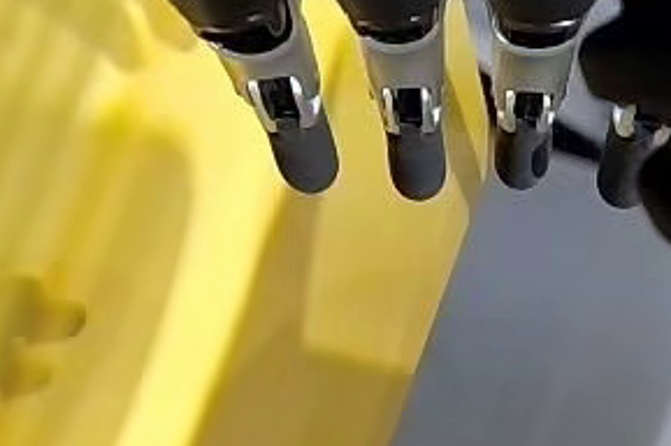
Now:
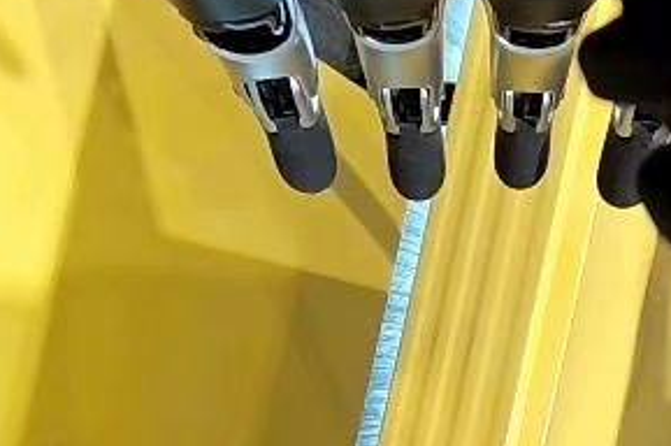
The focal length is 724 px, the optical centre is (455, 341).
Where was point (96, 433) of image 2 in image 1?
out of view
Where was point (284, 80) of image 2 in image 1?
on the gripper
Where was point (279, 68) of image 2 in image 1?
on the gripper
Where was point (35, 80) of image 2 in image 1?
out of view
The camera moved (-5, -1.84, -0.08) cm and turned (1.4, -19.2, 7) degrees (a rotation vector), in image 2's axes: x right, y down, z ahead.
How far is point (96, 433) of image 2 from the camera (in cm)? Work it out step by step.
Match in image 1: out of view, so can't triangulate
Estimated depth ≈ 38.4 cm
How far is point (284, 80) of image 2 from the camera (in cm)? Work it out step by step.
Match in image 1: it moves with the camera, so can't triangulate
Estimated depth ≈ 13.1 cm
